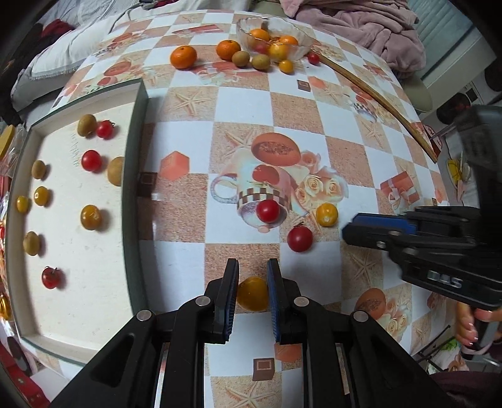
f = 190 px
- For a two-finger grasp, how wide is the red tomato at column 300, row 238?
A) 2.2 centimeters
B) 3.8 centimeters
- A
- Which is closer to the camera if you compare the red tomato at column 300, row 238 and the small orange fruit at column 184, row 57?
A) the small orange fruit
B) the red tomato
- B
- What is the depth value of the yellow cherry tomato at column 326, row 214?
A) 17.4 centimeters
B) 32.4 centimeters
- A
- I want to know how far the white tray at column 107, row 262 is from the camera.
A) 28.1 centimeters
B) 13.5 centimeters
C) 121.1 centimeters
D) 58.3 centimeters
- B
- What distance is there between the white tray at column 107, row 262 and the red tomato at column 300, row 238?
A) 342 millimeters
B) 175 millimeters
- B
